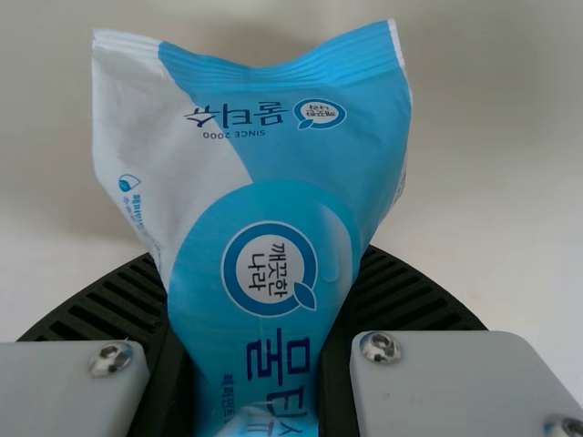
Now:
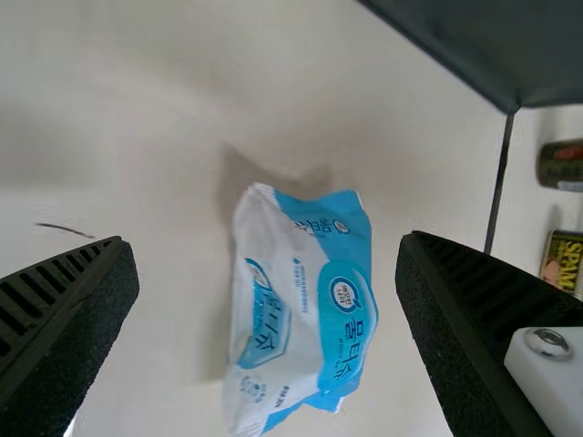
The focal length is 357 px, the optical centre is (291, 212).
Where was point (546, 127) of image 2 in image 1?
out of view
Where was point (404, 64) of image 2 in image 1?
out of view
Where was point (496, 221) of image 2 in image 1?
out of view
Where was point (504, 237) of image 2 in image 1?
out of view
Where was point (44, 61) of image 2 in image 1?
out of view
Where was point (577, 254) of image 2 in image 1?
out of view
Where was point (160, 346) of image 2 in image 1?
hidden
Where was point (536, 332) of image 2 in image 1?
on the gripper
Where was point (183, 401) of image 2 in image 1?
hidden
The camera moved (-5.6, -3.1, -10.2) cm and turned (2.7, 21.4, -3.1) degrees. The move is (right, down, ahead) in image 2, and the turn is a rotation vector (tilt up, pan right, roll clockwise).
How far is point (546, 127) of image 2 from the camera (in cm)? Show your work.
In image 1: out of view, so can't triangulate
Depth by eye ≈ 41.6 cm
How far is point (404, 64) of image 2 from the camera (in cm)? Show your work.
In image 1: out of view, so can't triangulate
Depth by eye ≈ 27.1 cm
